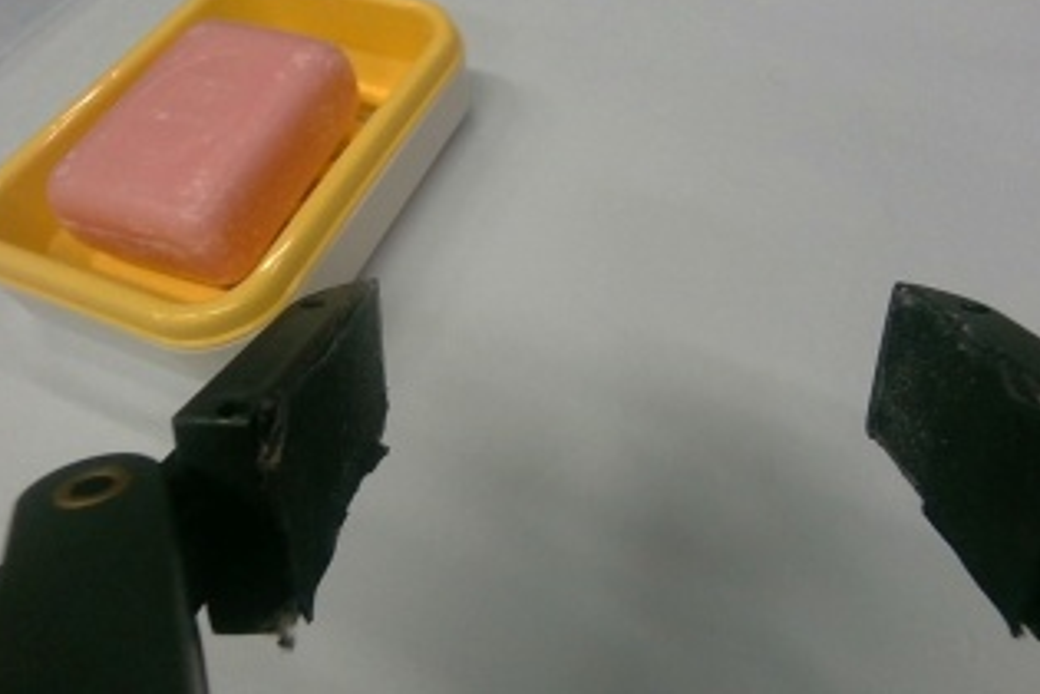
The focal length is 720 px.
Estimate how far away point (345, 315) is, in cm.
8.9
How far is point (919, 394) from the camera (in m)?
0.089
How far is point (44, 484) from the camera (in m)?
0.066
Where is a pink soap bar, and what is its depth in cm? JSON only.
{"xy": [186, 176], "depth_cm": 17.7}
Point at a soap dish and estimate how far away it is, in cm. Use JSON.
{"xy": [391, 28], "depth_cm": 22.8}
